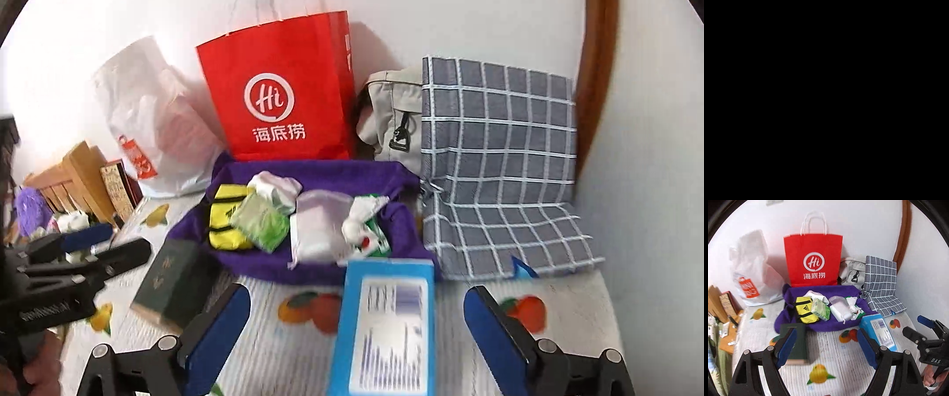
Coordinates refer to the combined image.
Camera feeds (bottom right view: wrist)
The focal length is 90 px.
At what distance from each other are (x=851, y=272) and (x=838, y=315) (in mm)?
240

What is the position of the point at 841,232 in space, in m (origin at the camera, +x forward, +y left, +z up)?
(0.363, -0.072, 0.367)

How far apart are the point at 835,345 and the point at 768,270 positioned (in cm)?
36.1

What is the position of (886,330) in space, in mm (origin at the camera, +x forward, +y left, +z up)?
(264, -203, -89)

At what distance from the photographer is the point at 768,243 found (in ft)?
1.04

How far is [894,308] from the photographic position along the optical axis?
1.267 ft

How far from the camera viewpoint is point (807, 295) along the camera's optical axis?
1.199 feet

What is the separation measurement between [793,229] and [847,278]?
36.7cm

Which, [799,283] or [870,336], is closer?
[870,336]

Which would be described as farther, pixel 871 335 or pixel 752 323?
pixel 752 323

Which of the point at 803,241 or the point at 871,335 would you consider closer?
the point at 871,335

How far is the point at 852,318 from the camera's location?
350 mm

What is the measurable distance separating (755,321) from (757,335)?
68mm

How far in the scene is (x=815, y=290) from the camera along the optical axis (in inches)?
16.77

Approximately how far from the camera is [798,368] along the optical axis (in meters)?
0.22

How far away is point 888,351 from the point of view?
62 millimetres

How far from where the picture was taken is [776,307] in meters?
0.37
